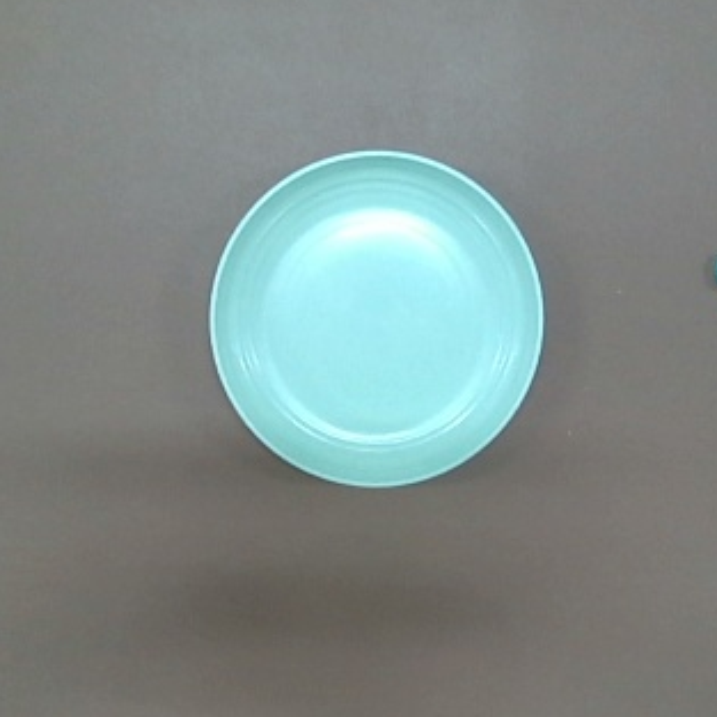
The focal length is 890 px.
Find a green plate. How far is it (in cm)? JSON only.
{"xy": [379, 321], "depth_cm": 54.4}
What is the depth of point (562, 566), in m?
0.597
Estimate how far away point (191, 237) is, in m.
0.534
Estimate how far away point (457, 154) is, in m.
0.528
